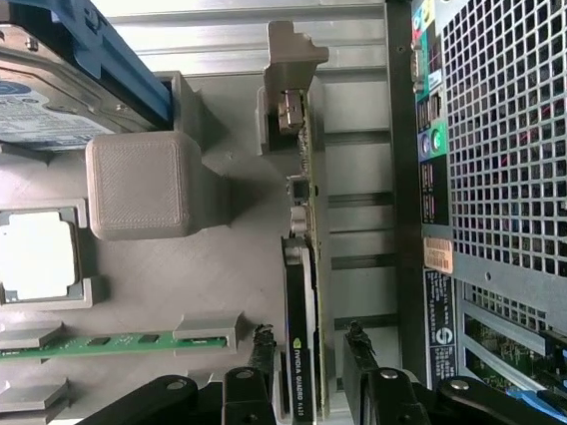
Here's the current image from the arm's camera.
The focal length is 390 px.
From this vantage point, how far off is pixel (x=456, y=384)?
98 mm.
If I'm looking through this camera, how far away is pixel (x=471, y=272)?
176 mm.
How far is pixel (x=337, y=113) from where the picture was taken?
252 mm.
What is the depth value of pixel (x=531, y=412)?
84 mm.
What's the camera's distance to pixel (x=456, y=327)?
234 mm.
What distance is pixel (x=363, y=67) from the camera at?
252 mm.
